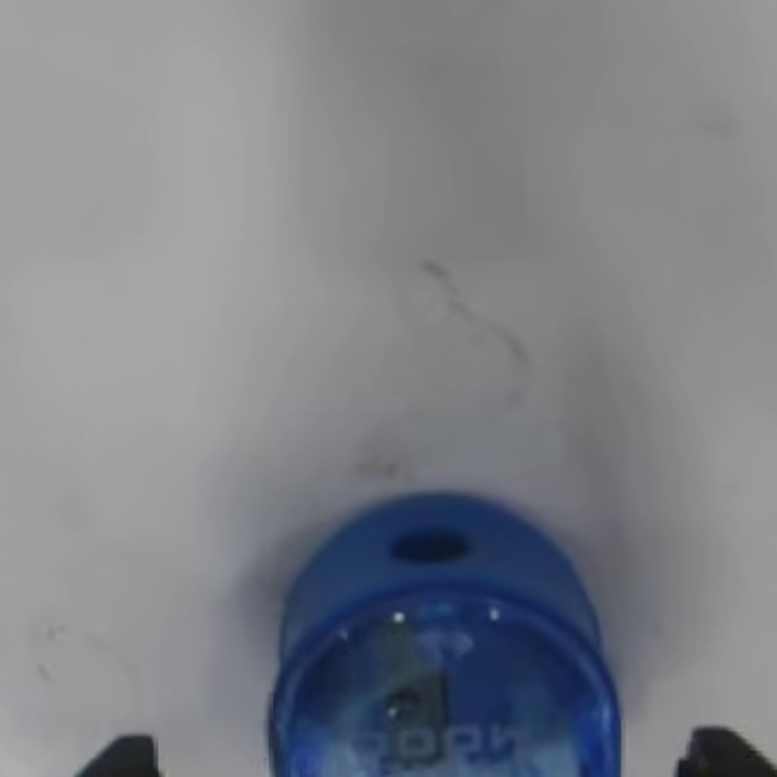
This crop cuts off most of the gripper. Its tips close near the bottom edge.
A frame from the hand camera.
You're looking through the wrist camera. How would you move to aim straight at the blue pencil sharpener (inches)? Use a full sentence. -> Lining the jaws up with the blue pencil sharpener requires a translation of 0.1 inches right and 0.5 inches up.
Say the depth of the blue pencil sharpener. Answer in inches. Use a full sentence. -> From the lens, the blue pencil sharpener is about 4.5 inches away.
